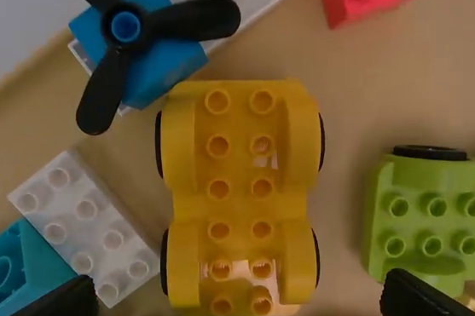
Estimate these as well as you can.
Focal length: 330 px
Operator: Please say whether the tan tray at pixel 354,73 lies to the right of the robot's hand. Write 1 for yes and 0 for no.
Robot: 1
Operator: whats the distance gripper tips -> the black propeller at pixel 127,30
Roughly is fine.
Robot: The fingertips are 9 cm from the black propeller at pixel 127,30.
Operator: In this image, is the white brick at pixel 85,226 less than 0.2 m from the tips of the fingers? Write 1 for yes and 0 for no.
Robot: 1
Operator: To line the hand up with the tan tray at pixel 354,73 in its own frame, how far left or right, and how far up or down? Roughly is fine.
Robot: The in-plane displacement from the gripper axis to the tan tray at pixel 354,73 amounts to 5 cm right and 5 cm up.
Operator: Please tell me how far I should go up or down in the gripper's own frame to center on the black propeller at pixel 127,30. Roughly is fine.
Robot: For the arm to point straight at the black propeller at pixel 127,30, its up/down shift in the tool frame is 7 cm up.
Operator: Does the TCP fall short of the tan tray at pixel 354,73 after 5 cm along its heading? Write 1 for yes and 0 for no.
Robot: 1
